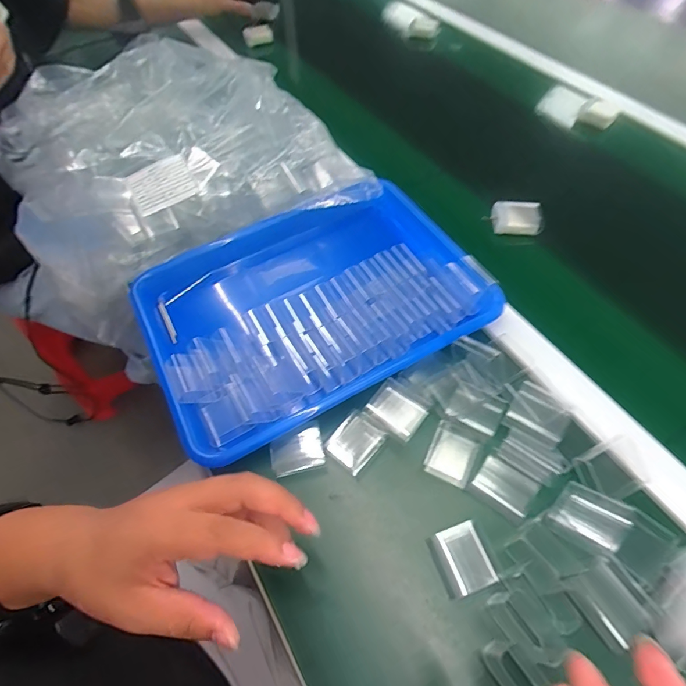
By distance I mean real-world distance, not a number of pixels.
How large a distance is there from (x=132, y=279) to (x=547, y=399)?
0.442m

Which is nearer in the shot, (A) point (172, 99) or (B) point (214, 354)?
(B) point (214, 354)

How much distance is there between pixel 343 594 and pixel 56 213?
50.5cm

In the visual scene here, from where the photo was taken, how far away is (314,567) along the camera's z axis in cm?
32.3

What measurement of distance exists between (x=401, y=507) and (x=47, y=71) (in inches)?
26.29

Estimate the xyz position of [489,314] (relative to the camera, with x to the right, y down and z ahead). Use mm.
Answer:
(144, -28, 415)

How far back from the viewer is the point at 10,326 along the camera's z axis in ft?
3.061

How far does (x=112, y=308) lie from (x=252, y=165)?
24.1 centimetres

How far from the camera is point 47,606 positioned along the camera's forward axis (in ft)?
1.029

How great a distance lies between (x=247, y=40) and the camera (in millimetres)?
762

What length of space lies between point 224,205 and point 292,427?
0.289 meters

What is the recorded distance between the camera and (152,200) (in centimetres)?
45.8

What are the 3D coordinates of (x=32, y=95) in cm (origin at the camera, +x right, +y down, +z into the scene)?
(-42.6, -34.0, 58.2)

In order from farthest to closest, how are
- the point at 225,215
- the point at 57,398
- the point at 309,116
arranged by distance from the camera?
the point at 57,398 → the point at 309,116 → the point at 225,215

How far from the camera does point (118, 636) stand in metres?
0.331

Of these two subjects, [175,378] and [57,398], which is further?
[57,398]

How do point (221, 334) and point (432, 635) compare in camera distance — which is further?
point (221, 334)

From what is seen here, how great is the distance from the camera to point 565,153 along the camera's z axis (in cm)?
66.4

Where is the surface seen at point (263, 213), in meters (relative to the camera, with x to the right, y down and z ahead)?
(-0.095, -0.154, 0.505)

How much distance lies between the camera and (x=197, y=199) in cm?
46.6

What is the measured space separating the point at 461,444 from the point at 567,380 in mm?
123

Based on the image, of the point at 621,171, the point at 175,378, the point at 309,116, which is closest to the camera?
the point at 175,378

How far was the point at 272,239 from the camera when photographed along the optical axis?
1.652ft
